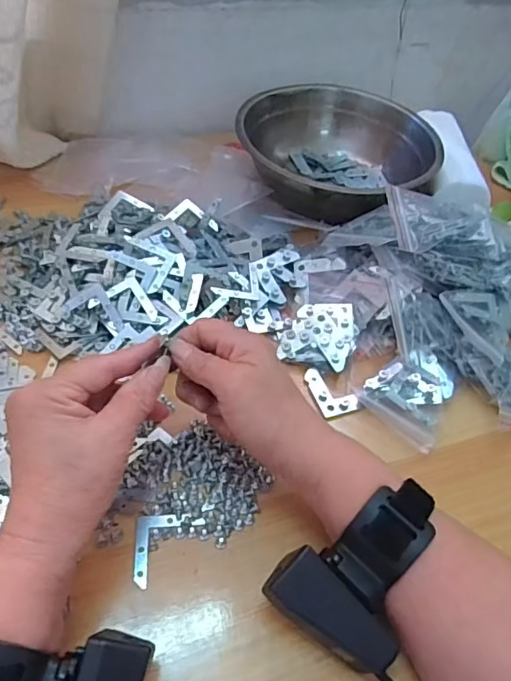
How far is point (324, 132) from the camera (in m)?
0.523
